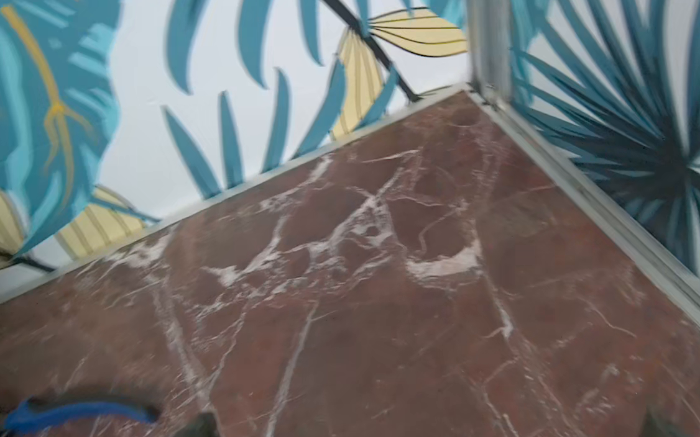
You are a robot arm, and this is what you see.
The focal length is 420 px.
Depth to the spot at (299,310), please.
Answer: 37 cm.
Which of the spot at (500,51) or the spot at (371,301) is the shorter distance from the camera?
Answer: The spot at (371,301).
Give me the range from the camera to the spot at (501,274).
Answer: 33 cm.
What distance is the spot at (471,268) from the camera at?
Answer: 34 cm.
